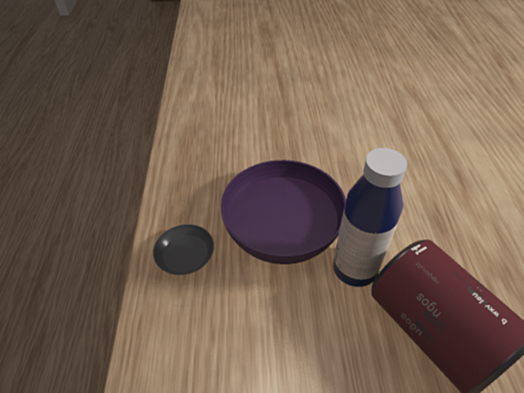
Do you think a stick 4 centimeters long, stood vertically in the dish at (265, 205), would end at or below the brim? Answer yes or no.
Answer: no
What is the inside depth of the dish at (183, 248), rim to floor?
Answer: roughly 1 centimeter
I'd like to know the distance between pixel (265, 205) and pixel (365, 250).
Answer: roughly 15 centimeters
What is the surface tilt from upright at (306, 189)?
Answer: roughly 90°
